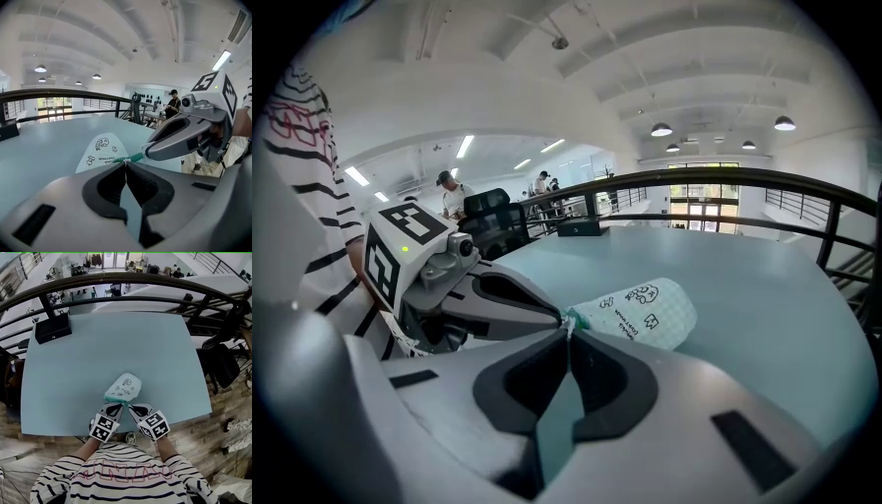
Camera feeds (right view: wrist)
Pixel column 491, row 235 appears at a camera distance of 45 in.
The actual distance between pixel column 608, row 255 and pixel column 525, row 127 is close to 118 in.
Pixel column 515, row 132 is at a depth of 85 in.
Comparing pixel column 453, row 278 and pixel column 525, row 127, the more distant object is pixel column 525, row 127.
